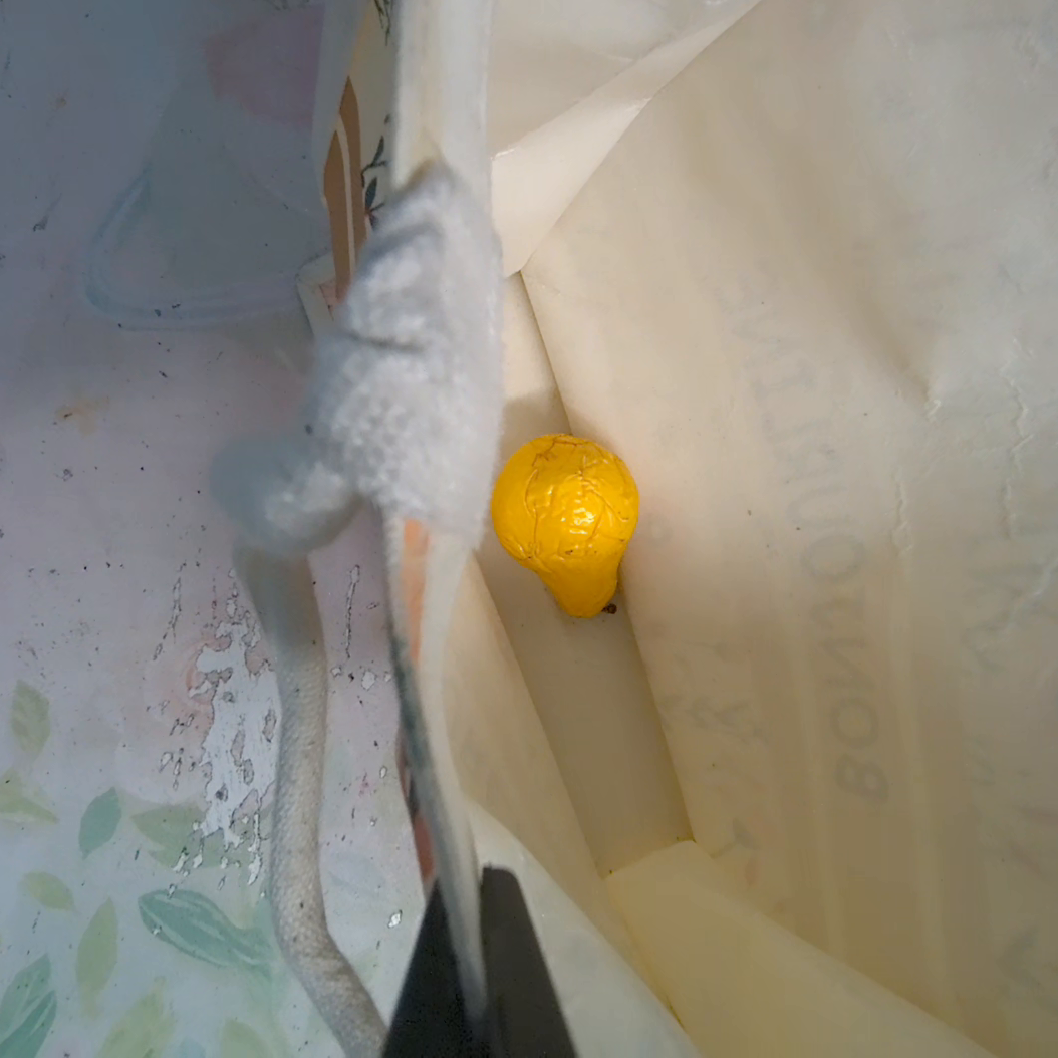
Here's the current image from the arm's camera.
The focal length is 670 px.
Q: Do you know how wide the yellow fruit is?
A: Probably around 0.064 meters.
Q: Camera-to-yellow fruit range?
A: It's roughly 0.280 meters from the lens.
